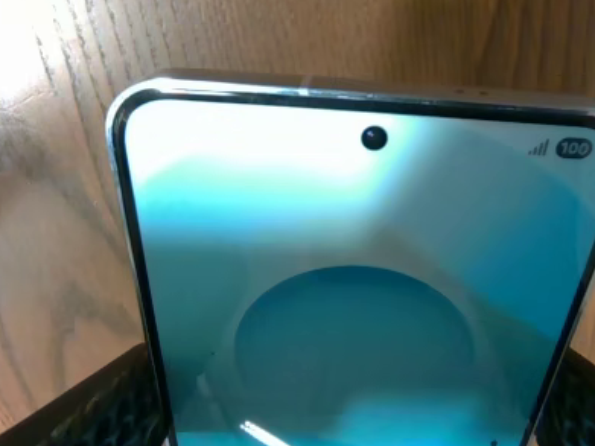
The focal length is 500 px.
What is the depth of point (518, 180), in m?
0.07
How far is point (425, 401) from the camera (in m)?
0.09
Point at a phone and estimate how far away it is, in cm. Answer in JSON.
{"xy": [370, 221], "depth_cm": 7.1}
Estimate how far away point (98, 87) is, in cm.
20.3
